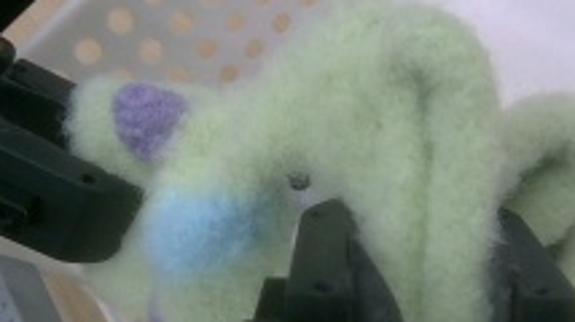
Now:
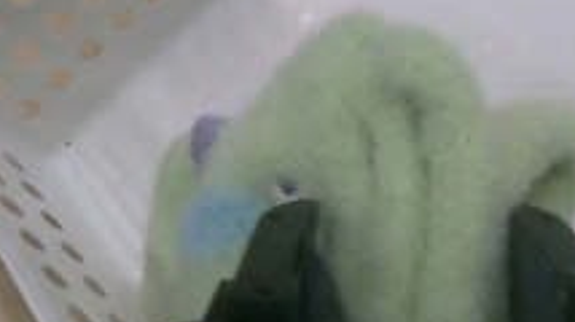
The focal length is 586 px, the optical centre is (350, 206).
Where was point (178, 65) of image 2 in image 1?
hidden
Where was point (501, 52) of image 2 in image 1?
hidden
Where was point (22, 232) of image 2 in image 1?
hidden
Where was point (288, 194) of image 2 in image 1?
moved
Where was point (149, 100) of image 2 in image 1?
hidden
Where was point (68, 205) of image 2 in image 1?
hidden
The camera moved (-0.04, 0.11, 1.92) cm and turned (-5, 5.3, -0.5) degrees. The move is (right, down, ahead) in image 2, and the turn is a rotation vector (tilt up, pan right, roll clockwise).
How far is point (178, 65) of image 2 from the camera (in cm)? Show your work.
In image 1: hidden, so can't triangulate
Depth by eye: about 21.8 cm
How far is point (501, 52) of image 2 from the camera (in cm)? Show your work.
In image 1: hidden, so can't triangulate
Depth by eye: about 18.6 cm
